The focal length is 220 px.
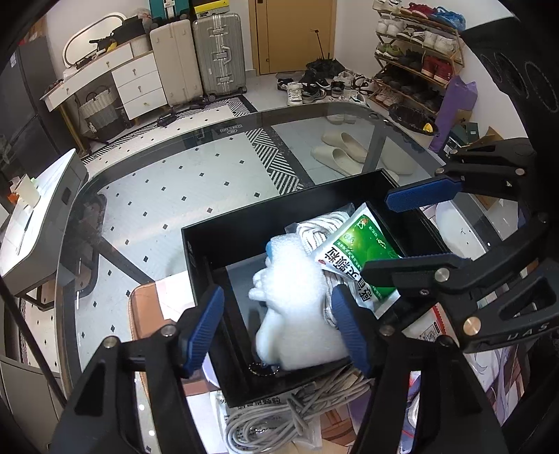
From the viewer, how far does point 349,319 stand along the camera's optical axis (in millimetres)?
84

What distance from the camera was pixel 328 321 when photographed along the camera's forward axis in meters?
0.13

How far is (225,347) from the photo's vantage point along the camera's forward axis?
125 mm

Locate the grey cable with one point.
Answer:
[287,412]

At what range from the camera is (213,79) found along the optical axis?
125.6 cm

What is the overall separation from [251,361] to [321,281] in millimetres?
89

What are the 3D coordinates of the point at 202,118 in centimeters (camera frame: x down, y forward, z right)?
(-75.3, 122.3, -50.3)

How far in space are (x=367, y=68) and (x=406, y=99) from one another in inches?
24.32

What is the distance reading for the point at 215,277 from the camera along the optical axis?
0.620 feet

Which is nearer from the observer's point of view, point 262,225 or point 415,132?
point 262,225

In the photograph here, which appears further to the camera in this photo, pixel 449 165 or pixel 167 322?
pixel 167 322

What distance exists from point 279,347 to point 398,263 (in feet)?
0.30

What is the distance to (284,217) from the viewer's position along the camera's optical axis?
0.17 meters

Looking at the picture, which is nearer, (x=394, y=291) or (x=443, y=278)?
(x=443, y=278)

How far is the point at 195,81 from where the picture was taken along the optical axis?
122.4cm

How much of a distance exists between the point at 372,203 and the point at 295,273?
11.3cm

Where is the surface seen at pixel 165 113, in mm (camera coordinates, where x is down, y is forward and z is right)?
(-908, 1292, -860)

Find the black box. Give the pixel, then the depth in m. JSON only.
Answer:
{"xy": [224, 234], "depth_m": 0.156}

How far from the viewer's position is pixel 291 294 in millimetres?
133

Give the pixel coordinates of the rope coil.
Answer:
(321, 227)
